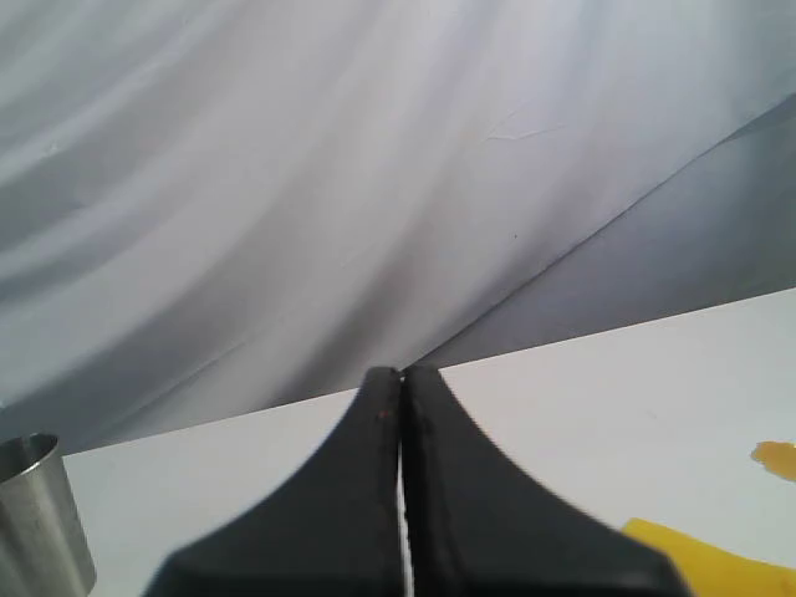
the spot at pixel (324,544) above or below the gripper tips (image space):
Below.
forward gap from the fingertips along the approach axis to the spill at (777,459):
18.0 centimeters.
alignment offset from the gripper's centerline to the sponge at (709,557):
Right by 14.0 centimeters, then down by 14.7 centimeters.
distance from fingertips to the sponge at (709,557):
23.3 centimeters.
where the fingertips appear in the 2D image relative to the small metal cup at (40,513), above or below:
Above.
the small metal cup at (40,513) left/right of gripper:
Left.
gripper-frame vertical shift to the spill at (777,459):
Down by 14.4 centimeters.
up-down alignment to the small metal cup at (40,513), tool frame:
Down by 16.2 centimeters.
